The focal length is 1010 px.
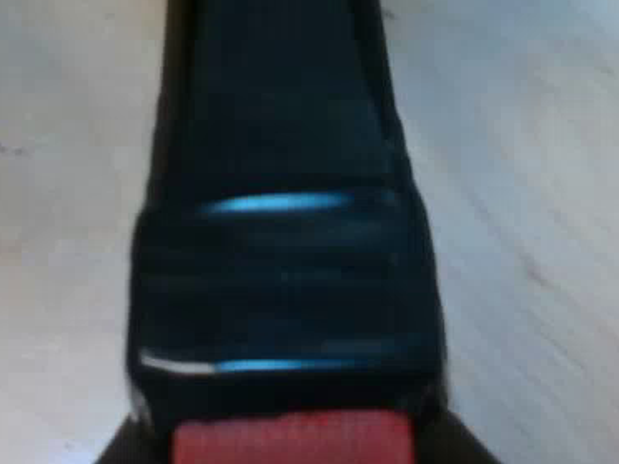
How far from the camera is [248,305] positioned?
89mm

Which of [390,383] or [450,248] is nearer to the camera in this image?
[390,383]

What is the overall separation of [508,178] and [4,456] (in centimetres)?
13.8

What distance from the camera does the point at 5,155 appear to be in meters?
0.245

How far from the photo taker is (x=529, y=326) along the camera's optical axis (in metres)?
0.247

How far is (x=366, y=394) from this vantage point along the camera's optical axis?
0.087 metres

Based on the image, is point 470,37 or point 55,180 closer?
point 55,180

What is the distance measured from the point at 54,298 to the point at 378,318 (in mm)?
160

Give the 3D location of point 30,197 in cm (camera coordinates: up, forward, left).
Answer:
(0.8, 24.3, 6.7)

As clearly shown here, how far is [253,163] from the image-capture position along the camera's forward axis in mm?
96

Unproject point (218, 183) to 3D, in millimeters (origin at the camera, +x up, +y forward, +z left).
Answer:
(5, 95, 8)

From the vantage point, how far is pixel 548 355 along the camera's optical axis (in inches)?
9.65

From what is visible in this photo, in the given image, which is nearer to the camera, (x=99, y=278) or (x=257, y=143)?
(x=257, y=143)

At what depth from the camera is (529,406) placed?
24.0cm

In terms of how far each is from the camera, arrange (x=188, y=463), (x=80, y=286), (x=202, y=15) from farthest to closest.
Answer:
(x=80, y=286), (x=202, y=15), (x=188, y=463)

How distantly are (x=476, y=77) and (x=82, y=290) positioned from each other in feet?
0.382

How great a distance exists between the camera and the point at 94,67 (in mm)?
257

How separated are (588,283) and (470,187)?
37mm

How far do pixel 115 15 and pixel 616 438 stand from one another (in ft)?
0.529

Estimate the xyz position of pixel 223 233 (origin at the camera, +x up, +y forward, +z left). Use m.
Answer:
(0.000, 0.092, 0.008)

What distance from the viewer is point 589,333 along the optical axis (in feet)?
0.815

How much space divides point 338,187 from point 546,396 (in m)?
0.160

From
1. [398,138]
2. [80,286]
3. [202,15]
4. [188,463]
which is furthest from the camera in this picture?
[398,138]
